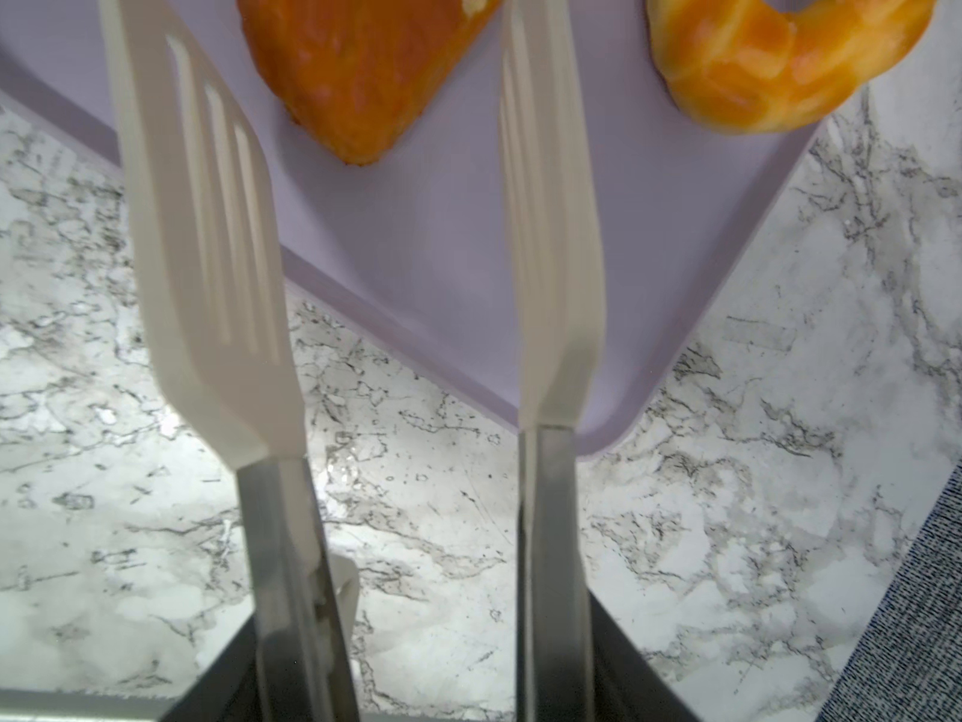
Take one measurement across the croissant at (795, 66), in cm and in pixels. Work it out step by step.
True size ≈ 8.4 cm
Edges: (656, 66), (891, 66)
Size in the image = 891 - 656 = 235 px
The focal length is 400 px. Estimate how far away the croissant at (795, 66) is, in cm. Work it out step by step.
Distance from the camera = focal length * true size / size in the image = 400 * 8.4 / 235 = 14.3 cm
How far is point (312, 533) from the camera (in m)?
0.072
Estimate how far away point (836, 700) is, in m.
0.387
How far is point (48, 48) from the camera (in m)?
0.109
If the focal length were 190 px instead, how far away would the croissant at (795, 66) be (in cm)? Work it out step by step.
Distance from the camera = focal length * true size / size in the image = 190 * 8.4 / 235 = 6.8 cm
